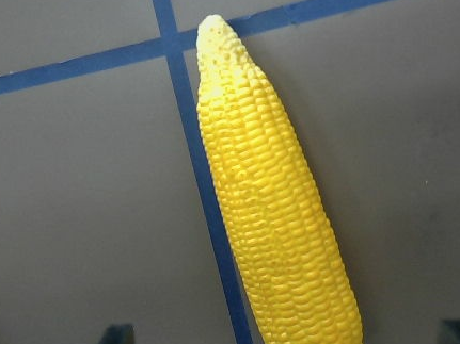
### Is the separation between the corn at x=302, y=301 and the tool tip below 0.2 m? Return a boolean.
true

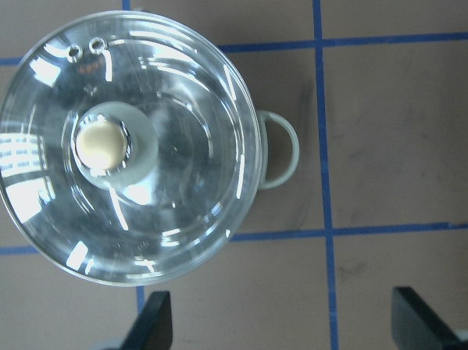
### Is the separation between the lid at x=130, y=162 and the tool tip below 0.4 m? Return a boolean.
true

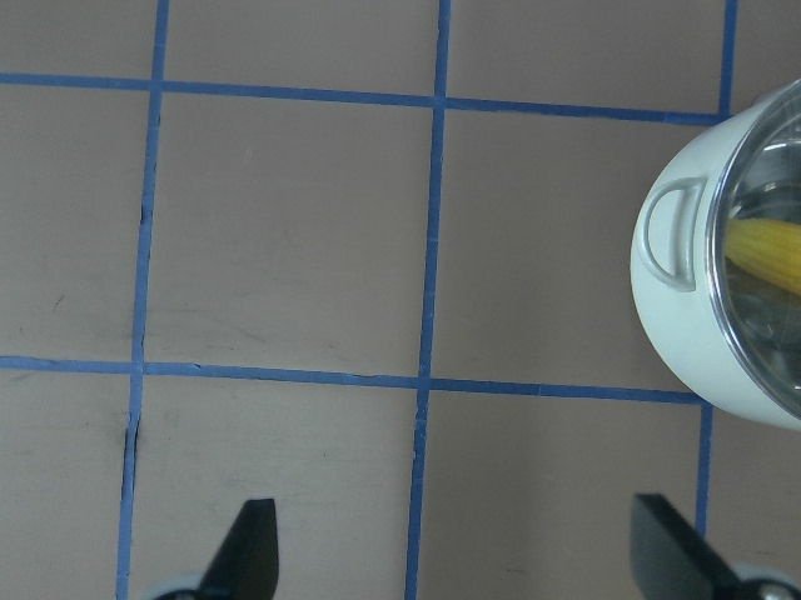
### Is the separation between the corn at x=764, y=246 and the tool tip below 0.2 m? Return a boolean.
false

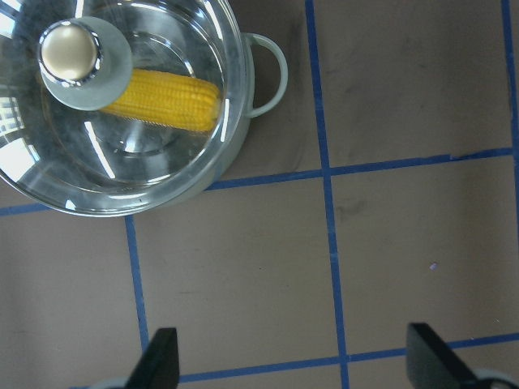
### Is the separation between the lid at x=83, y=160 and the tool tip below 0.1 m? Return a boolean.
false

